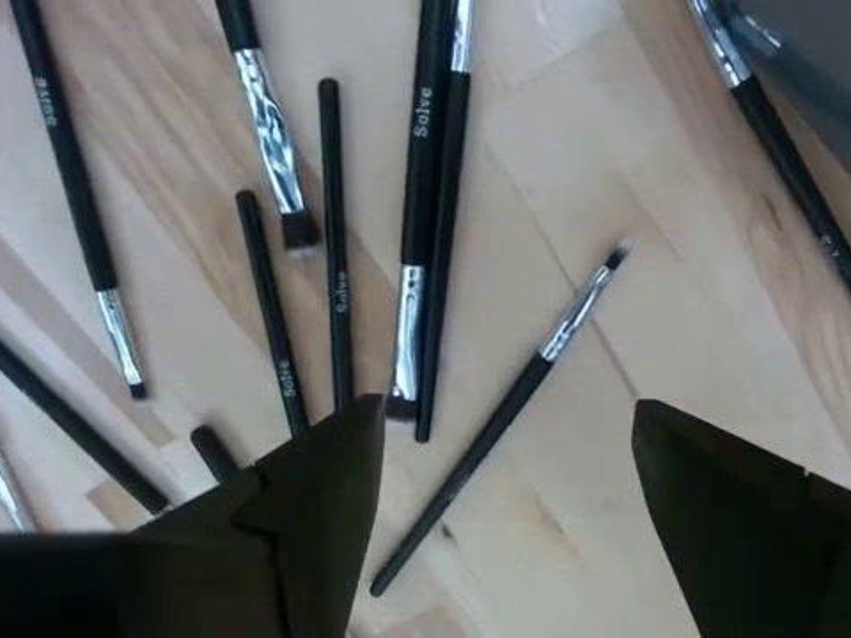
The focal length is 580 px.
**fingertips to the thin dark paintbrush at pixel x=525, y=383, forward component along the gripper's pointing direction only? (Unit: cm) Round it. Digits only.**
6

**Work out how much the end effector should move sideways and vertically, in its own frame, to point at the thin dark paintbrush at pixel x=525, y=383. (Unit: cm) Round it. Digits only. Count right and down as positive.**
1, 2

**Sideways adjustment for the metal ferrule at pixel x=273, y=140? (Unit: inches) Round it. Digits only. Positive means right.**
-2

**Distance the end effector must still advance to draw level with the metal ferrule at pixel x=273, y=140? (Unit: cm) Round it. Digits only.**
6

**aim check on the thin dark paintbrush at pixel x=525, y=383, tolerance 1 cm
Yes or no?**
no

